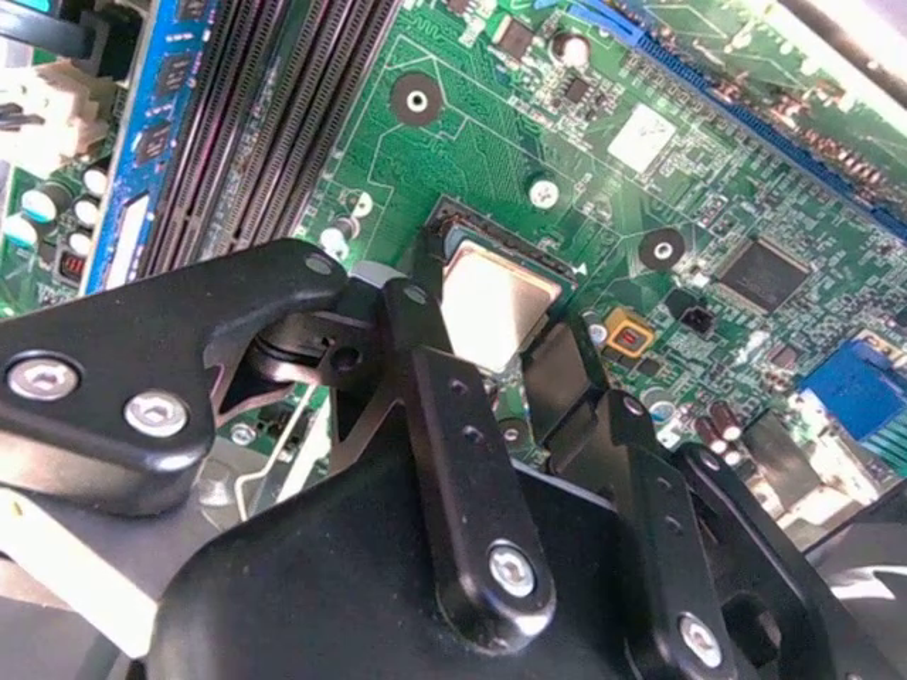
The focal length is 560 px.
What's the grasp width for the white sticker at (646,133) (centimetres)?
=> 1.1 centimetres
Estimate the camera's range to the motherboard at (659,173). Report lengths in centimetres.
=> 14.1 centimetres
